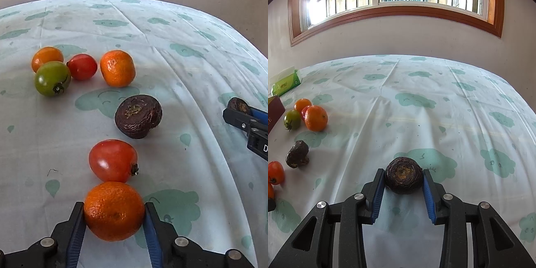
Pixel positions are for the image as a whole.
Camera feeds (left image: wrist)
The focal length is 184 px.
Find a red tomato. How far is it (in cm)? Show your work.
Location: (112, 160)
Edge pixels: (88, 160), (137, 160)
Span in the image = 137 - 88 = 49 px
True span: about 3.4 cm
Distance = focal length * true span / span in the image = 184 * 3.4 / 49 = 12.8 cm
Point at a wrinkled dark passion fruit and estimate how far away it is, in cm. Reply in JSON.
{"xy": [137, 120], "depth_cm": 13.9}
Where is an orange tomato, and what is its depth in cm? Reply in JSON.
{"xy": [47, 58], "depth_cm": 16.4}
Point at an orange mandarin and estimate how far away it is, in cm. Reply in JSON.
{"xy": [114, 214], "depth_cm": 10.0}
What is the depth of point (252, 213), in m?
0.138
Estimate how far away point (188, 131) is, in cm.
17.0
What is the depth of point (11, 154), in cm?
13.9
